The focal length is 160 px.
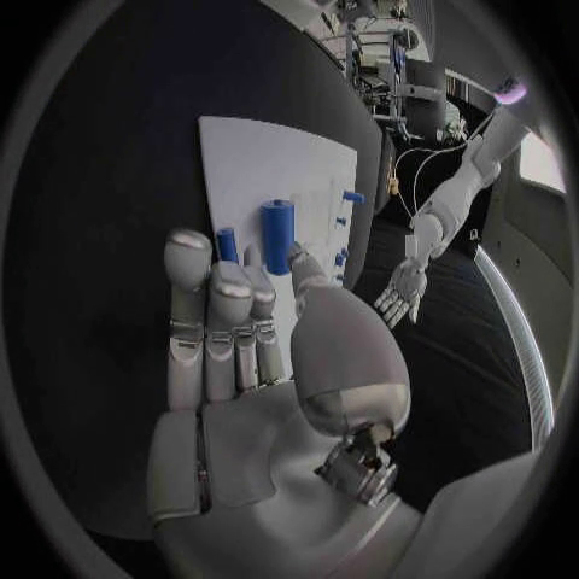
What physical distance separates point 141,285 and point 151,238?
0.092 ft

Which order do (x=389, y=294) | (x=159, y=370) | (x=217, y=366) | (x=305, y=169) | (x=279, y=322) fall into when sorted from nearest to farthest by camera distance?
(x=217, y=366) < (x=159, y=370) < (x=305, y=169) < (x=279, y=322) < (x=389, y=294)

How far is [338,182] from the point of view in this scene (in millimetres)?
279

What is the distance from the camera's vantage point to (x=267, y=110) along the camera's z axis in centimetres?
12.6

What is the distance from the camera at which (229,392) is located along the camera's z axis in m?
0.087

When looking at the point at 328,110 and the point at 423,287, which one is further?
the point at 423,287

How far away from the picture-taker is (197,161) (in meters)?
0.096

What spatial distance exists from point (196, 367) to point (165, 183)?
3.85 inches

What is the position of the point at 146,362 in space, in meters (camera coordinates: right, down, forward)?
(-0.118, 0.050, 0.102)

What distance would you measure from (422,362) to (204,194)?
122.4 centimetres

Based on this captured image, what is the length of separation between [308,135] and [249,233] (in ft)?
0.457

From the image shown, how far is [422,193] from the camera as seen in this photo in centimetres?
214.3

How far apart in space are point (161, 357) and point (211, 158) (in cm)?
13.9

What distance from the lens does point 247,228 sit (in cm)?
15.3

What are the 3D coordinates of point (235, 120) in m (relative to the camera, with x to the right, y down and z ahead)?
(-0.042, -0.114, 0.104)

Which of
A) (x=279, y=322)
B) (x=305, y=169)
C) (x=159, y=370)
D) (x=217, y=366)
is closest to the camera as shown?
(x=217, y=366)

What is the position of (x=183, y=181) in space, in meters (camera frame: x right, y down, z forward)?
(-0.073, -0.062, 0.094)

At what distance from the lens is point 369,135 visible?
1.289 ft

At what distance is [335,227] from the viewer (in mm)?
318

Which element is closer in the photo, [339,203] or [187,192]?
[187,192]

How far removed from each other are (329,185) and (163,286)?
27.2 centimetres

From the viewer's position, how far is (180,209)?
99mm

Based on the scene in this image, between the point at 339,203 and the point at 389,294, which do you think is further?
the point at 389,294
